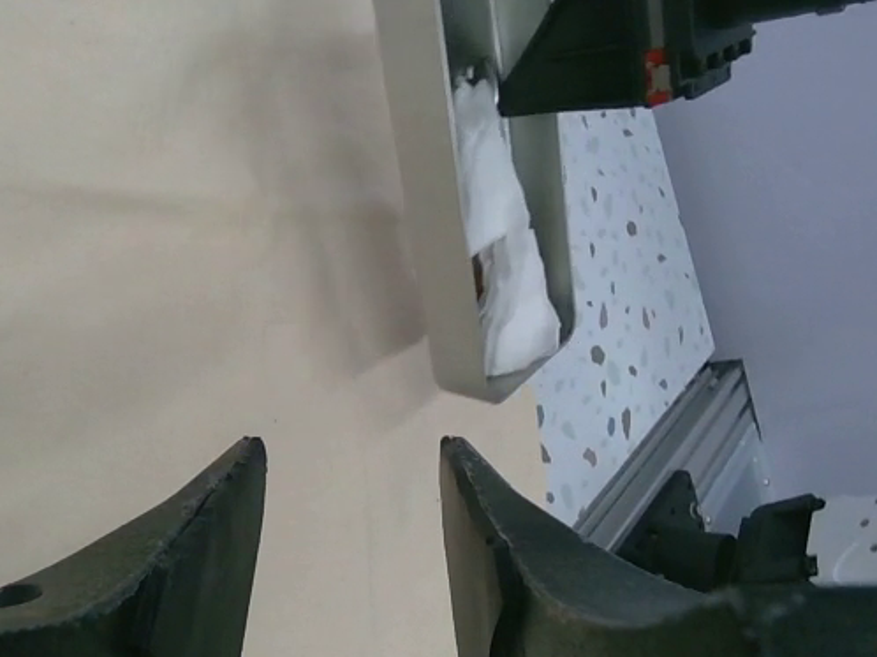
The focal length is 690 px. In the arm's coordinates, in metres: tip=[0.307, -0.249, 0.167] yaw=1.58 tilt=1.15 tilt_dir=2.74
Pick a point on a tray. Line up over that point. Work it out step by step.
Tray: pixel (414, 134)
Going straight down, the gripper lands at: (95, 442)
Gap right in the picture ≈ 0.088 m
Gap up in the picture ≈ 0.123 m
Picture right, in the arm's axes = (cos(yaw), sin(yaw)) = (cos(1.58), sin(1.58)) = (-0.009, 1.000)
Picture up, in the arm's axes = (-sin(yaw), cos(yaw)) = (-1.000, -0.009)
Move = gap right * picture right + gap up * picture up = 0.088 * (-0.009, 1.000) + 0.123 * (-1.000, -0.009) = (-0.124, 0.087) m
New position = tip + move = (0.307, -0.249) + (-0.124, 0.087) = (0.183, -0.162) m
Length of the move = sqrt((-0.124)^2 + 0.087^2) = 0.151 m
Lined up before the move (within 0.02 m)? 0.151 >= 0.02, so no
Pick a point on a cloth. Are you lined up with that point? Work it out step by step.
Cloth: pixel (29, 224)
Going straight down, the gripper lands at: (95, 442)
Gap right in the picture ≈ -0.030 m
Gap up in the picture ≈ 0.079 m
Picture right, in the arm's axes = (cos(yaw), sin(yaw)) = (cos(1.58), sin(1.58)) = (-0.009, 1.000)
Picture up, in the arm's axes = (-sin(yaw), cos(yaw)) = (-1.000, -0.009)
Move = gap right * picture right + gap up * picture up = -0.030 * (-0.009, 1.000) + 0.079 * (-1.000, -0.009) = (-0.079, -0.031) m
New position = tip + move = (0.307, -0.249) + (-0.079, -0.031) = (0.228, -0.280) m
Length of the move = sqrt((-0.079)^2 + (-0.031)^2) = 0.085 m
Lined up (within 0.02 m)? 0.085 >= 0.02, so no
